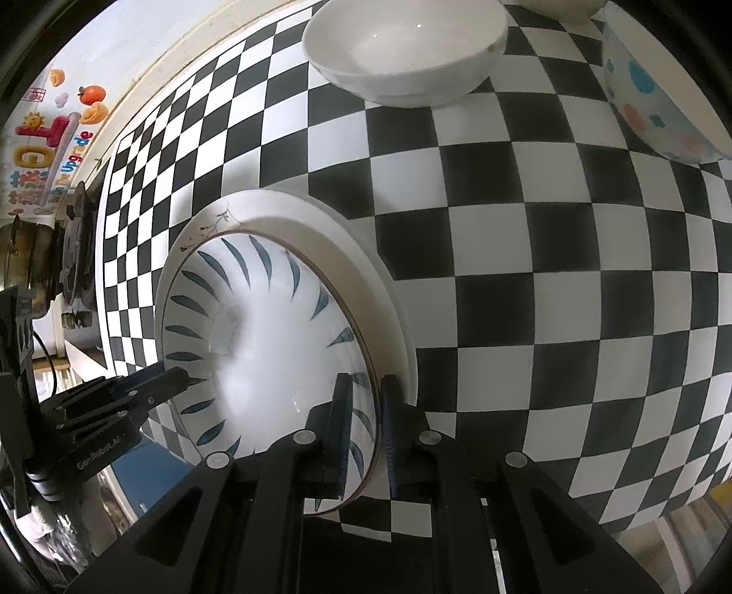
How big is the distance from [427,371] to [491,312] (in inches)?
1.95

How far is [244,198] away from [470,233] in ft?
0.42

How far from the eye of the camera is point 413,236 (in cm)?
15.4

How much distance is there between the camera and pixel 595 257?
0.386ft

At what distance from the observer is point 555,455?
0.427 ft

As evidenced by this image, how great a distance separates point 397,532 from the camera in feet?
0.57

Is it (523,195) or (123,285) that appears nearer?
(523,195)

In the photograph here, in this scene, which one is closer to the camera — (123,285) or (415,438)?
(415,438)

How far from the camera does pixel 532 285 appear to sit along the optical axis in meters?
0.13

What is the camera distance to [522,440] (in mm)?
139

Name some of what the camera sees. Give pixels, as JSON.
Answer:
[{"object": "white bowl", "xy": [403, 50]}, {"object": "dotted bowl", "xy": [653, 91]}]

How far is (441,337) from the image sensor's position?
15.4cm

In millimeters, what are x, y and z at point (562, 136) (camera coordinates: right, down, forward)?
(120, -105, 114)

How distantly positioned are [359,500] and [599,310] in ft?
0.68

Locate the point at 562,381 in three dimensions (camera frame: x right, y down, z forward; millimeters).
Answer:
(114, 41, 128)

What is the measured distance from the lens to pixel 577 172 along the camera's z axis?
114 mm

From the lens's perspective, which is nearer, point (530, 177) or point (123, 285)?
point (530, 177)

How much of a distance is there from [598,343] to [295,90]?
27.6 cm
